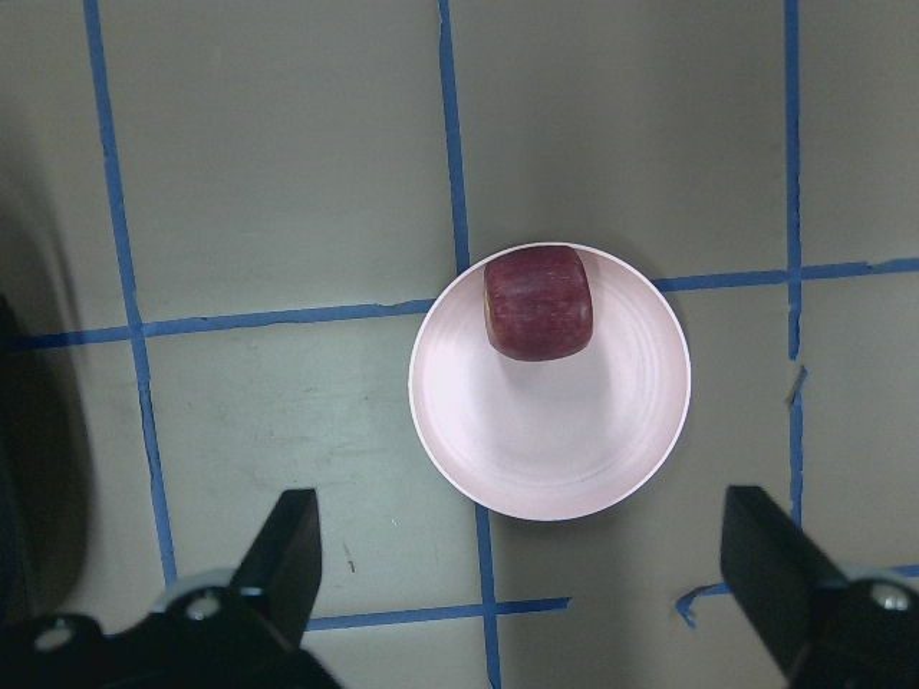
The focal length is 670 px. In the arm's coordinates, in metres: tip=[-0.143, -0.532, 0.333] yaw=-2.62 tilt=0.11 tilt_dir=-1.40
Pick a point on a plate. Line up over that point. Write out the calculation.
Plate: pixel (547, 441)
Where the gripper would land: (481, 349)
Offset right in the image ≈ 0.048 m
Offset up in the image ≈ -0.070 m
Image right, in the arm's axes = (cos(yaw), sin(yaw)) = (cos(-2.62), sin(-2.62)) = (-0.867, -0.498)
Image up, in the arm's axes = (-sin(yaw), cos(yaw)) = (0.498, -0.867)
Move = offset right × image right + offset up × image up = 0.048 × (-0.867, -0.498) + (-0.070) × (0.498, -0.867) = (-0.076, 0.037) m
Target = tip + move = (-0.143, -0.532) + (-0.076, 0.037) = (-0.219, -0.495) m
Length of the move = √((-0.076)² + 0.037²) = 0.085 m
Lined up already (within 0.02 m)? 0.085 ≥ 0.02, so no
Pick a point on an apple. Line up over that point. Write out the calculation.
Apple: pixel (537, 290)
Where the gripper would land: (481, 349)
Offset right in the image ≈ 0.033 m
Offset up in the image ≈ 0.043 m
Image right, in the arm's axes = (cos(yaw), sin(yaw)) = (cos(-2.62), sin(-2.62)) = (-0.867, -0.498)
Image up, in the arm's axes = (-sin(yaw), cos(yaw)) = (0.498, -0.867)
Move = offset right × image right + offset up × image up = 0.033 × (-0.867, -0.498) + 0.043 × (0.498, -0.867) = (-0.007, -0.054) m
Target = tip + move = (-0.143, -0.532) + (-0.007, -0.054) = (-0.150, -0.586) m
Length of the move = √((-0.007)² + (-0.054)²) = 0.054 m
Lined up already (within 0.02 m)? 0.054 ≥ 0.02, so no
